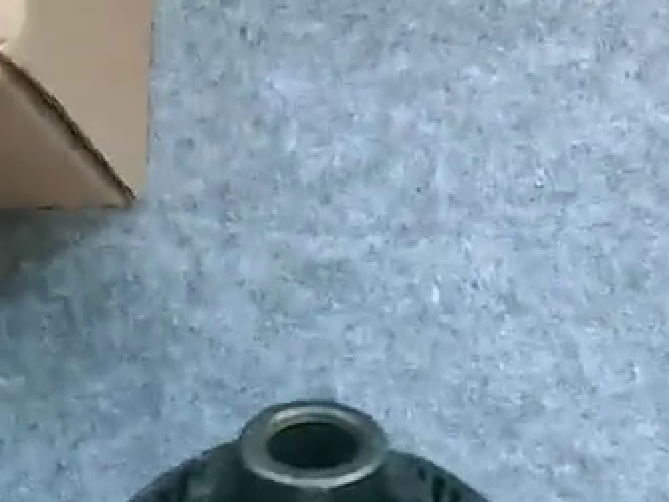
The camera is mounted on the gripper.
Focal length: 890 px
Q1. Along the viewing direction, how far away is the point at x=578, y=260 in inches? Round it.
A1. Roughly 8 inches.

Q2. What distance is the point at x=58, y=312 from the camera at in inches? Round it.
A2. That's 8 inches.

Q3. The point at x=546, y=122 or the point at x=58, y=50, farther from camera?
A3. The more distant is the point at x=546, y=122.

Q4. In this picture, how far from the camera is the point at x=538, y=112 in inches? Round it.
A4. Somewhere near 8 inches.

Q5. Distance of the point at x=72, y=481 from the lens in inches? Round it.
A5. Estimated at 8 inches.

Q6. Work out how far the point at x=427, y=12 is from the camera's viewpoint. Report lengths in inches. Round it.
A6. The camera is 9 inches from the point at x=427, y=12.

